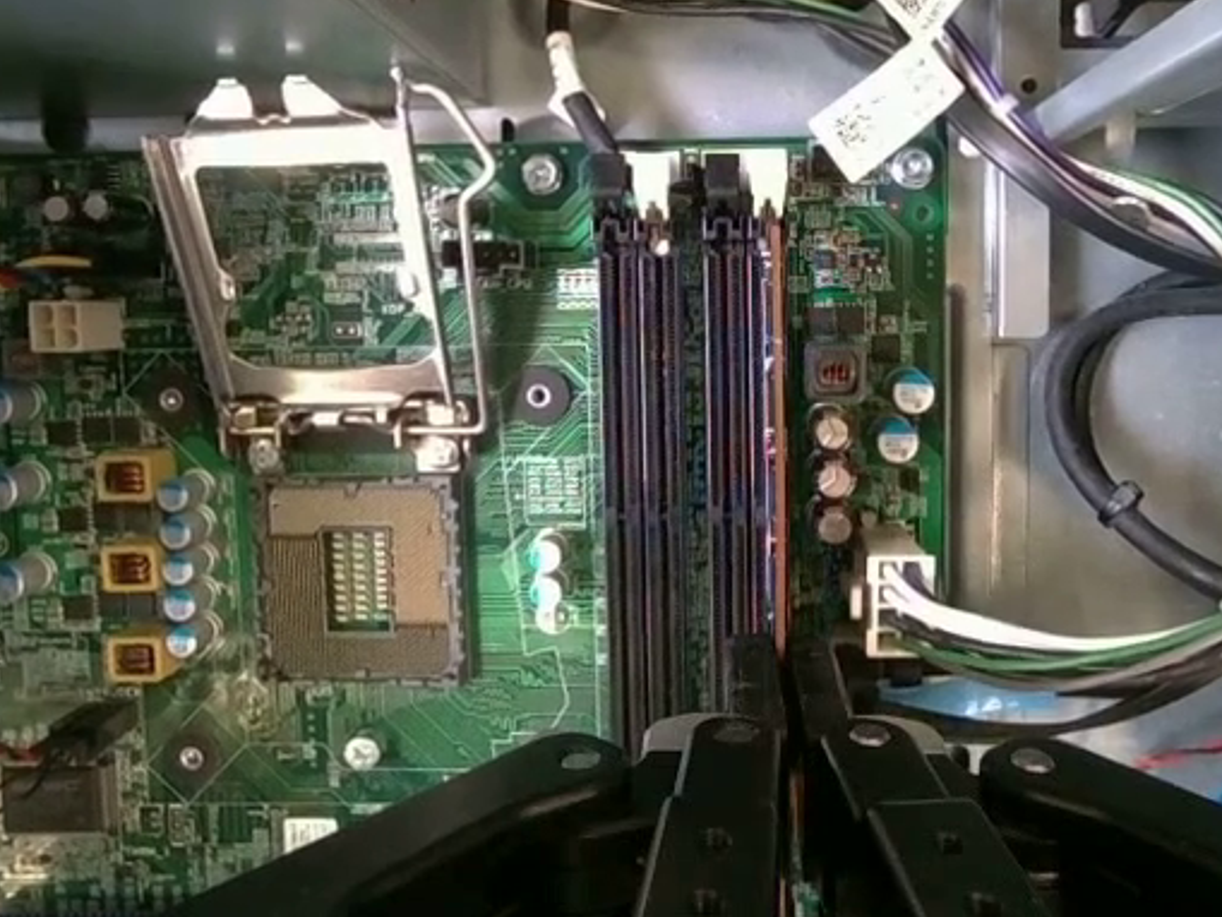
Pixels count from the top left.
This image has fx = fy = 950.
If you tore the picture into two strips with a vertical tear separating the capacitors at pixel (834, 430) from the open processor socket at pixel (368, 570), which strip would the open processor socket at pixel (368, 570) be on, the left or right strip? Left.
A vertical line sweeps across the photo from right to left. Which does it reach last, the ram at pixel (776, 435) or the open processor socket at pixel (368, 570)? The open processor socket.
